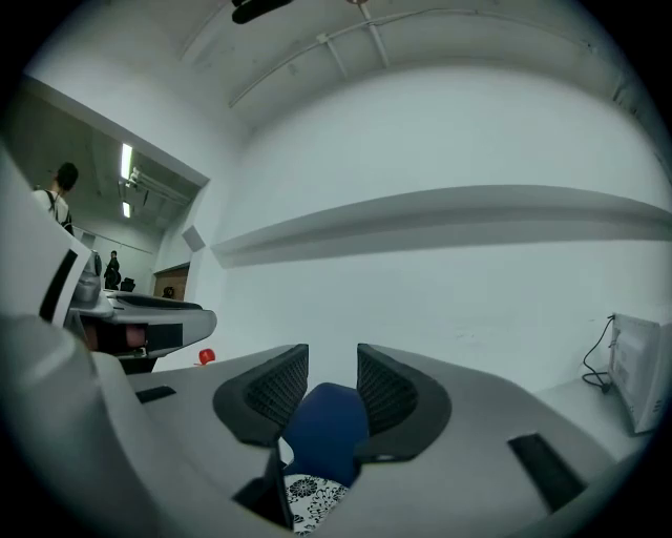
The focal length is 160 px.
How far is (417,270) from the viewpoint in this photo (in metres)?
0.598

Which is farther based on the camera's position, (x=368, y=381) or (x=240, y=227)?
(x=240, y=227)

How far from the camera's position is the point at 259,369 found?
0.068 metres

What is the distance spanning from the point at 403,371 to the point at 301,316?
0.768 m

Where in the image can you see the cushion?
(311, 495)

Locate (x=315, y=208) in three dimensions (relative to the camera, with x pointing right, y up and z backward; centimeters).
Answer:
(-9.1, 25.2, -66.0)

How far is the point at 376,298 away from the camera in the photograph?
64.4 cm

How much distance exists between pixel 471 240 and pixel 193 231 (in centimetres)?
180.7

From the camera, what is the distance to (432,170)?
0.462 m

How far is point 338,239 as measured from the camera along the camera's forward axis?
78.4cm

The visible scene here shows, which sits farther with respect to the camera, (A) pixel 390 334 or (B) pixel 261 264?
(B) pixel 261 264

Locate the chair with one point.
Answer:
(326, 430)

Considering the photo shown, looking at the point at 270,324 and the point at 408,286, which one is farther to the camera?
the point at 270,324

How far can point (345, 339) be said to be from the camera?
65.7 cm

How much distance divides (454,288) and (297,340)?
0.749 meters

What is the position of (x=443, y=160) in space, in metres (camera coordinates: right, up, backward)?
(0.385, 0.384, -0.444)

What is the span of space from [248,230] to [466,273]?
3.674 feet

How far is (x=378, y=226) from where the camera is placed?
702mm

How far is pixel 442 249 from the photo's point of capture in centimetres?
57.0
